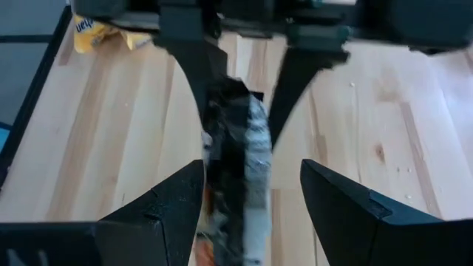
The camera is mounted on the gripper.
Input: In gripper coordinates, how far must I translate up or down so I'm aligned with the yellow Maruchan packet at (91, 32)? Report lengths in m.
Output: Up: 0.070 m
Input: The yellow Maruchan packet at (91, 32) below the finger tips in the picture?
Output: No
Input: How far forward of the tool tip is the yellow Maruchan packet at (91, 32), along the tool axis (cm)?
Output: 26.5 cm
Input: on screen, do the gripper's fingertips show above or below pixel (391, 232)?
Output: Above
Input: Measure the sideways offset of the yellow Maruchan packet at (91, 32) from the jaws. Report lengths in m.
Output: Left: 0.213 m
